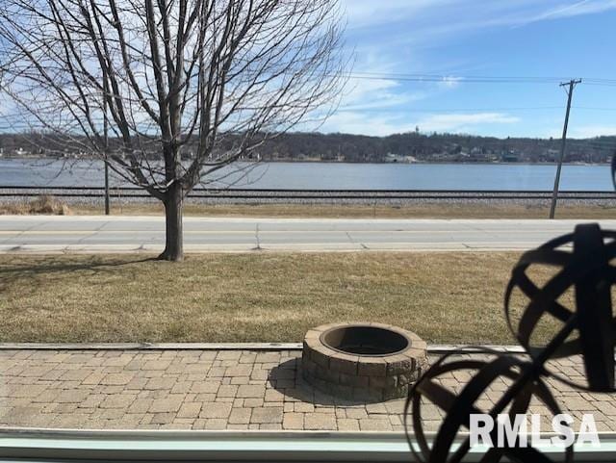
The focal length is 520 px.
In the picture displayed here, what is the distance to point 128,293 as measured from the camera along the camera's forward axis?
6.53 meters

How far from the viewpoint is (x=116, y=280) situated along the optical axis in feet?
23.8

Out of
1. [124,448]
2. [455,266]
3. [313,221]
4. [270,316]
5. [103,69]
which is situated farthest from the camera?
[313,221]

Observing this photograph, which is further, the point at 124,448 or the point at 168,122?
the point at 168,122

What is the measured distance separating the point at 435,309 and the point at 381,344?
71.4 inches

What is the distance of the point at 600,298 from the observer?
0.68m

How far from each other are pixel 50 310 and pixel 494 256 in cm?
738

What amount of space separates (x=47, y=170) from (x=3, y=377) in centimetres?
590

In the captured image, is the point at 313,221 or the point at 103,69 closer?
the point at 103,69

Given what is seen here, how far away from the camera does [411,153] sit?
2645 centimetres

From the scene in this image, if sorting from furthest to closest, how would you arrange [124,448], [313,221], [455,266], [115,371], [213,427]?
1. [313,221]
2. [455,266]
3. [115,371]
4. [213,427]
5. [124,448]

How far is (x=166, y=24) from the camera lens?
7070mm

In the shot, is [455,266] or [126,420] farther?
[455,266]

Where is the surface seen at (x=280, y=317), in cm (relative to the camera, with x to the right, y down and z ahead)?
(-29, 91, 556)

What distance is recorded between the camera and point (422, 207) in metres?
23.2

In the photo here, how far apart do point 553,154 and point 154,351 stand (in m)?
13.2

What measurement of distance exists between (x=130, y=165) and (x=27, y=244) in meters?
4.75

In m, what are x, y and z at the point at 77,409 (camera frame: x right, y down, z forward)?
(-1.46, 1.13, 3.31)

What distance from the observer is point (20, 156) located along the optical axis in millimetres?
7262

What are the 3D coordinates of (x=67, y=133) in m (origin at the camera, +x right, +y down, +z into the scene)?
(-3.21, -1.31, 6.97)

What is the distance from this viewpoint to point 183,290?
6.73 m

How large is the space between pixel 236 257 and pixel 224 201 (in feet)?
51.3

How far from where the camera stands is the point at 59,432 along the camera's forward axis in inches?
73.4
